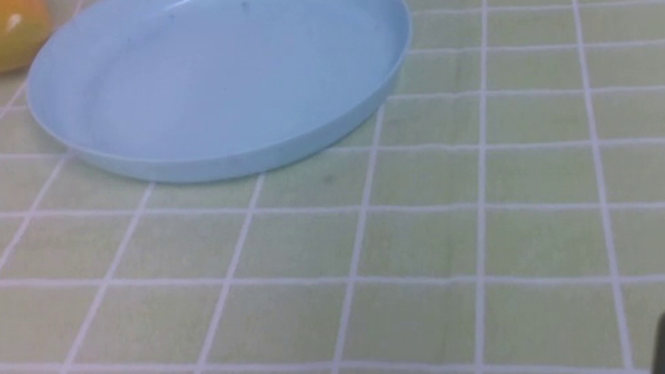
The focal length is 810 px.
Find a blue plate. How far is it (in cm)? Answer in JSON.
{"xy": [225, 59], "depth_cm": 44.4}
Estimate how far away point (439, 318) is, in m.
0.30
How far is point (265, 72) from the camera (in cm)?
43.0
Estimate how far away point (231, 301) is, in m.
0.31
